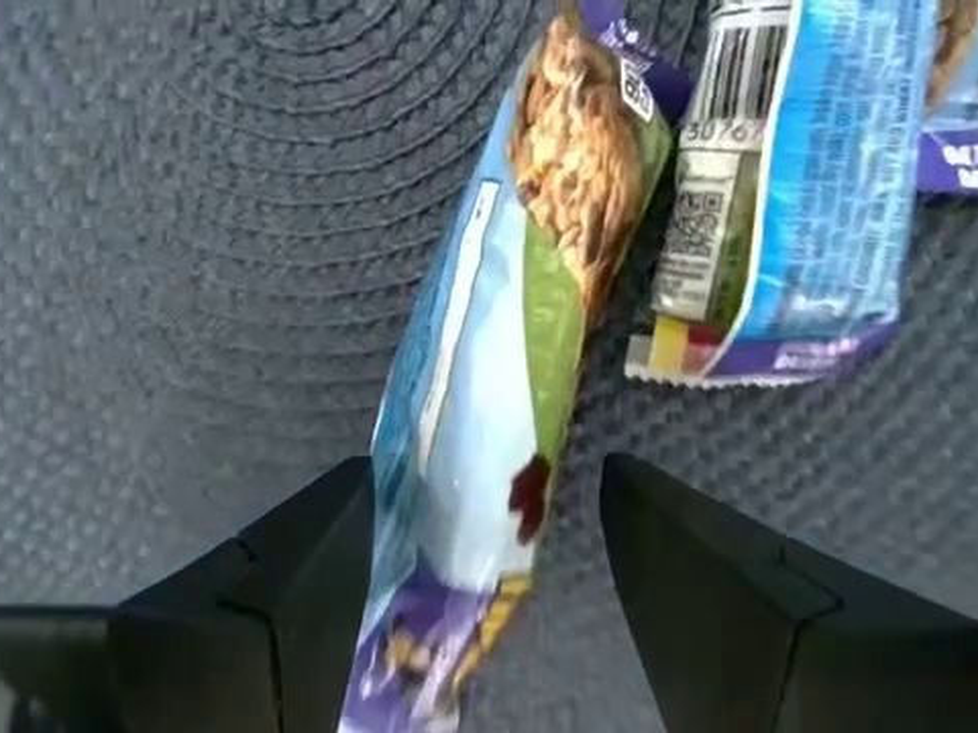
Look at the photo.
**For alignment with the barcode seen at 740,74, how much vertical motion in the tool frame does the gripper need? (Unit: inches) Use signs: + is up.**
+2.5

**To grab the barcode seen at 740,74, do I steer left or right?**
right

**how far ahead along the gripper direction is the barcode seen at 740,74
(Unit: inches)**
0.4

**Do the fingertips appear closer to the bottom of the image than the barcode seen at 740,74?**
yes

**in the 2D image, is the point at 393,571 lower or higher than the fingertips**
lower

